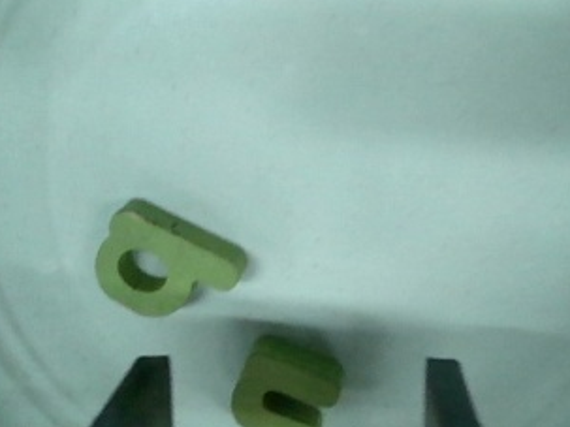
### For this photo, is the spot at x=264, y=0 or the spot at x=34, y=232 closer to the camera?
the spot at x=264, y=0

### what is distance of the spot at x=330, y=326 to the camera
0.181 m

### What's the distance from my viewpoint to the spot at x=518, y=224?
0.164 m

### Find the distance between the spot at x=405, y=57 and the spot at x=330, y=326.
0.068 m

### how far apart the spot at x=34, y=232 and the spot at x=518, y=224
0.117 m

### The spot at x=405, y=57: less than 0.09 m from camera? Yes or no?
no

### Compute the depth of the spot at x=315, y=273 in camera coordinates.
0.177 m

